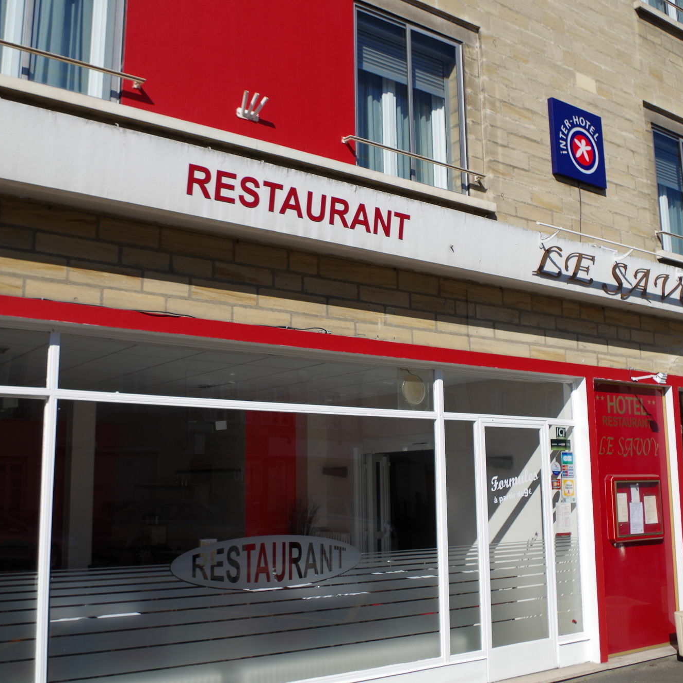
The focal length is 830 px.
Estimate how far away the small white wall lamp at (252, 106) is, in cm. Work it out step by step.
Edge pixels: (256, 92), (245, 119)
Real size ≈ 21.6 cm
Size in the image = sqrt((256 - 245)^2 + (119 - 92)^2) = 29 px
Depth = focal length * real size / size in the image = 830 * 21.6 / 29 = 618.2 cm
